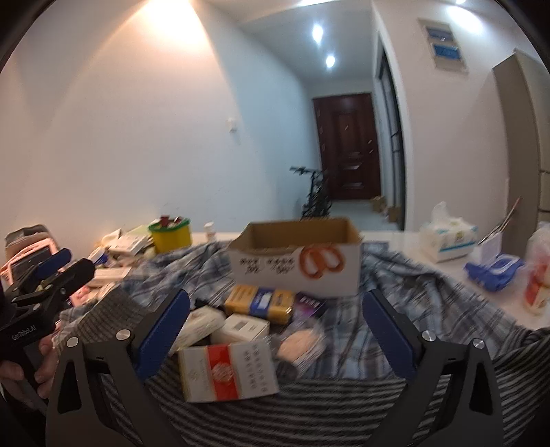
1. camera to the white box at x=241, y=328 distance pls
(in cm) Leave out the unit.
21.4
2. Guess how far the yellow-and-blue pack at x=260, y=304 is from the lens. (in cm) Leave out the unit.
25.7
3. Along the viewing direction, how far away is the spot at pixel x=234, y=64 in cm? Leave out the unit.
133.3
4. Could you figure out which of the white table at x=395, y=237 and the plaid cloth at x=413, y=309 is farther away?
white table
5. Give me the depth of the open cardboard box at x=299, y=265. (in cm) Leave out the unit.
31.3
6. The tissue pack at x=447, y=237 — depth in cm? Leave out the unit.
32.8
